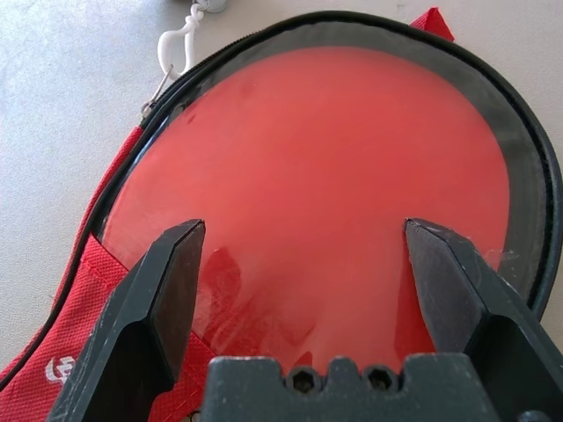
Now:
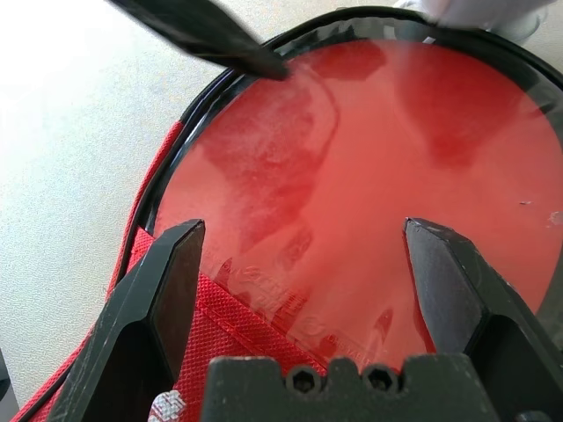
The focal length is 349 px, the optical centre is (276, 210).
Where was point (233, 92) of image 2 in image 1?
[197, 95]
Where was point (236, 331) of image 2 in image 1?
hidden
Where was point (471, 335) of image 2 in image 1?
on the gripper
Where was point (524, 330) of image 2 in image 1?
on the gripper
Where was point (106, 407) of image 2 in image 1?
on the gripper
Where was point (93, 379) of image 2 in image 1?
on the gripper
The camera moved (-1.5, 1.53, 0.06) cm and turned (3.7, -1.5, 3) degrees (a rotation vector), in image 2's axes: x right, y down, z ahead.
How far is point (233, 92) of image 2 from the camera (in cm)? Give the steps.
Match in image 1: (197, 95)
Lens distortion: small
Without the rotation = (197, 95) rotated by (-3.7, 1.5, -3) degrees = (203, 124)
Parallax in y = 124 - 92 = 32 px
Pixels from centre = 124 - 210 = -86 px
Depth = (focal length · move down - pixels from centre · move ahead) / parallax = (349 · 1.53 - (-86) · 0.06) / 32 = (533.97 - (-5.16)) / 32 = 539.13 / 32 = 16.8 cm
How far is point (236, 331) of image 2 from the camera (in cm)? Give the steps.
Match in image 1: hidden, so can't triangulate
Depth ≈ 12.1 cm
